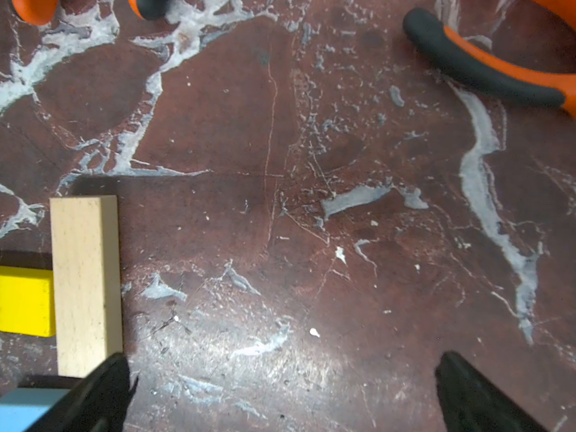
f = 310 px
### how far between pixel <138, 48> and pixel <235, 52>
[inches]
Somewhere around 2.1 inches.

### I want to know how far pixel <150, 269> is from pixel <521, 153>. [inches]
Roughly 7.6 inches in a straight line.

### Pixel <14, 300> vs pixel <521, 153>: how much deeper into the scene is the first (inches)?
Roughly 1.1 inches.

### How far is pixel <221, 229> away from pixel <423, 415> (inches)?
Looks like 5.2 inches.

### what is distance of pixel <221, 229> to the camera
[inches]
6.5 inches or so.

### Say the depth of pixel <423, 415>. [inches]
It's roughly 6.5 inches from the lens.

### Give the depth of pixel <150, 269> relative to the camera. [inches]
The camera is 6.9 inches from pixel <150, 269>.

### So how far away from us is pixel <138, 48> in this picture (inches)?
Close to 6.3 inches.

